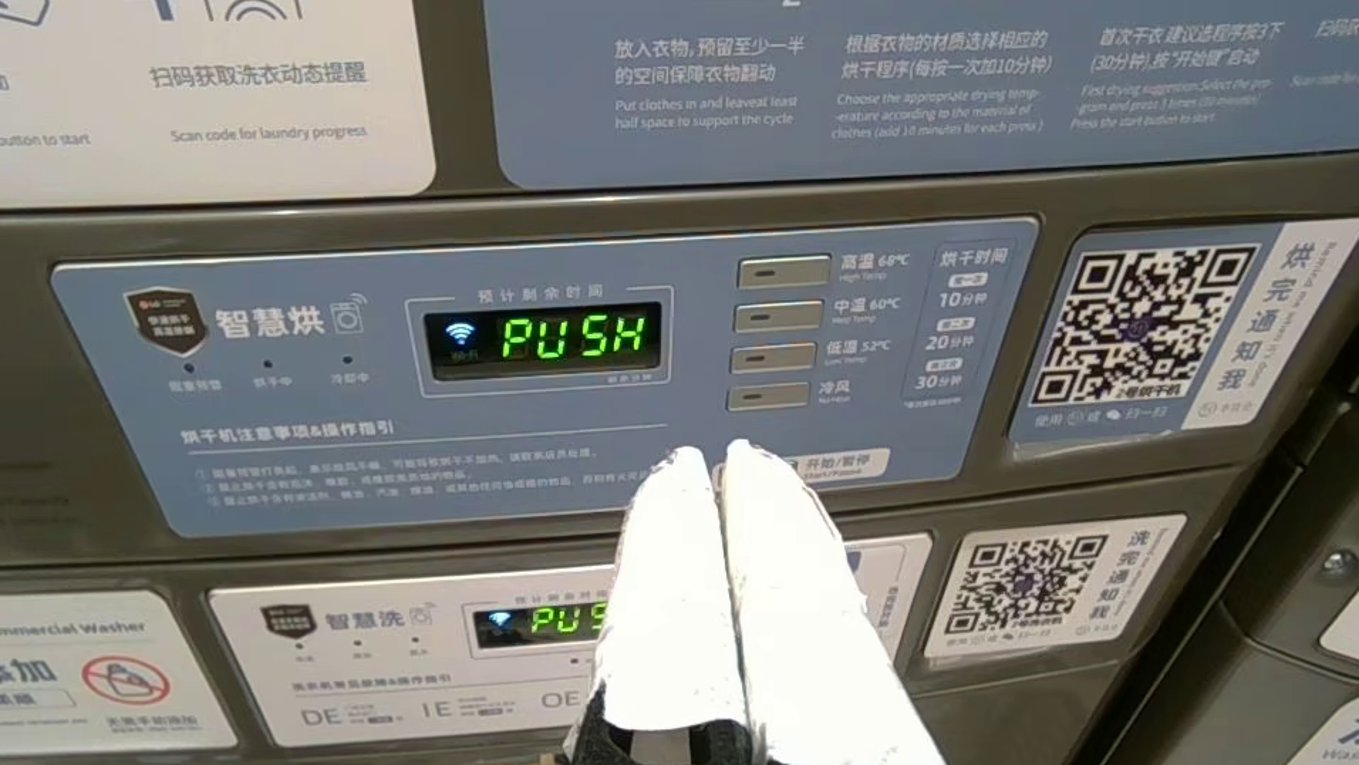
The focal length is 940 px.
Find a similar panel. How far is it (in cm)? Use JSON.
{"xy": [525, 367], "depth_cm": 28.6}
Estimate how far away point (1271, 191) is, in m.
0.281
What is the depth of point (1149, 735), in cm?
56.5
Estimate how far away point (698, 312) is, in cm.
27.8
